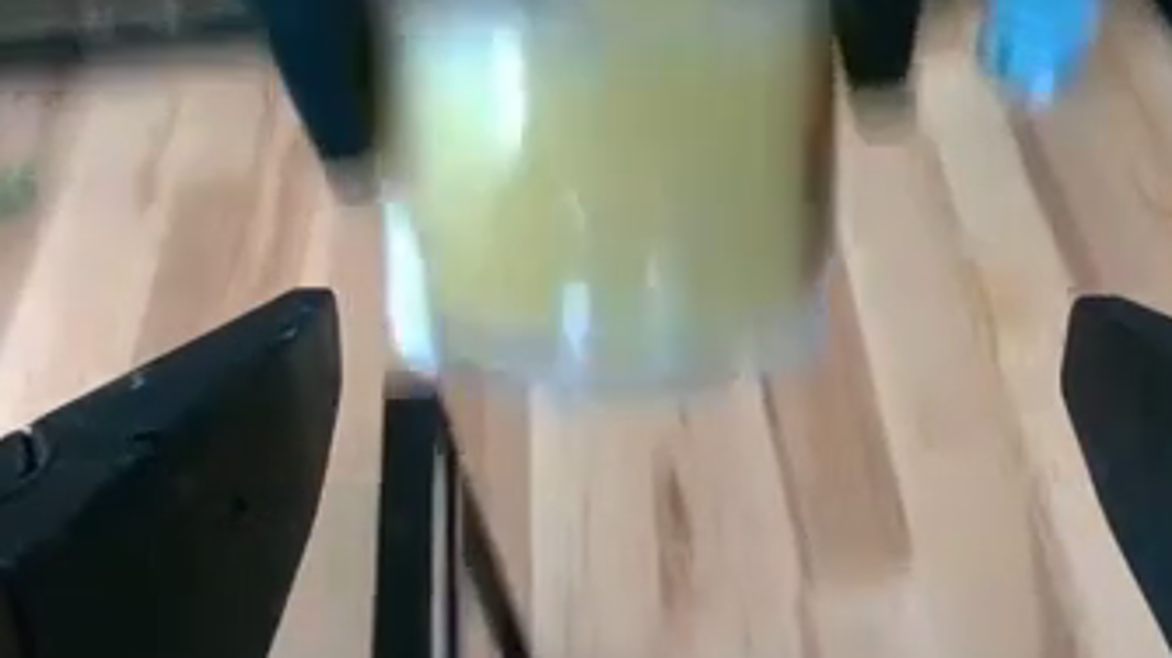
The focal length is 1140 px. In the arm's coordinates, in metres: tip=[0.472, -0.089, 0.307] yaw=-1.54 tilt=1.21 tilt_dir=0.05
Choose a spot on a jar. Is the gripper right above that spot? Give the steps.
Jar: at (606, 162)
Going straight down, the gripper lands at: (716, 367)
Offset right in the image ≈ -0.009 m
Offset up in the image ≈ 0.006 m
Image right, in the arm's axes = (cos(yaw), sin(yaw)) = (cos(-1.54), sin(-1.54)) = (0.031, -1.000)
Image up, in the arm's axes = (-sin(yaw), cos(yaw)) = (1.000, 0.031)
Move = offset right × image right + offset up × image up = -0.009 × (0.031, -1.000) + 0.006 × (1.000, 0.031) = (0.006, 0.009) m
Target = tip + move = (0.472, -0.089) + (0.006, 0.009) = (0.478, -0.080) m
Length of the move = √(0.006² + 0.009²) = 0.011 m
Lined up (within 0.02 m)? 0.011 < 0.02, so yes
